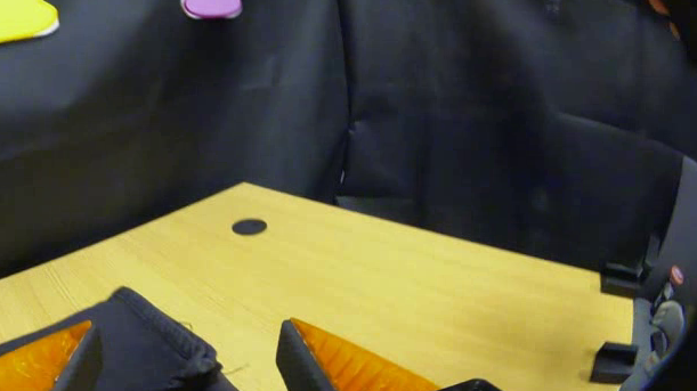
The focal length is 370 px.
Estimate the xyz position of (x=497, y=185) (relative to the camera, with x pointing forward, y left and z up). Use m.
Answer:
(1.051, -0.465, 0.029)

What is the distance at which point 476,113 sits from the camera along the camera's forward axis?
962 mm

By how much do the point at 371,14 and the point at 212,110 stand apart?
547 mm

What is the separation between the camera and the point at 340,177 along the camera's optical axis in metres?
1.018

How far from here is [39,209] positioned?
1.175ft

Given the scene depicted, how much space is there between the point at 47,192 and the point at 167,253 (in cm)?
19.9

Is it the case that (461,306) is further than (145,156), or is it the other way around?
(145,156)

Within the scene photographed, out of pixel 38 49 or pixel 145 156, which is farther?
pixel 145 156

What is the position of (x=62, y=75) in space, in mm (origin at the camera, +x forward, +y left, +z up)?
(343, 357, 186)

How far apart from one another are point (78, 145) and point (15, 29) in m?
0.212

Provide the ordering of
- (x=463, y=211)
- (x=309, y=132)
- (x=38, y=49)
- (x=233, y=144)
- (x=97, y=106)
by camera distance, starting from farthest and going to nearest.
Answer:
(x=463, y=211)
(x=309, y=132)
(x=233, y=144)
(x=97, y=106)
(x=38, y=49)

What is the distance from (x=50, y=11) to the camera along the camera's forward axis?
299mm

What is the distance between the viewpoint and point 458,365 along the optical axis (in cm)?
27.7

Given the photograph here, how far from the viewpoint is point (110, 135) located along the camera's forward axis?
0.432 m

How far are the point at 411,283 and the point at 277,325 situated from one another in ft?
0.509

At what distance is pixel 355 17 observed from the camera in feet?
2.824

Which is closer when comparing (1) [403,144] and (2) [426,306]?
(2) [426,306]

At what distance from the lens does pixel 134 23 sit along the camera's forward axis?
41.7 centimetres

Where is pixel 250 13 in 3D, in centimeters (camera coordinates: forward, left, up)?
(61.4, 15.9, 40.3)

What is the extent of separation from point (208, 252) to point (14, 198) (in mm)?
279

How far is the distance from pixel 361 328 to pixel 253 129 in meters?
0.507

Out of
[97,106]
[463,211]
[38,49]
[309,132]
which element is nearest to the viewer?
[38,49]

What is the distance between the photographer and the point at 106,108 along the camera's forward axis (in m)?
0.416
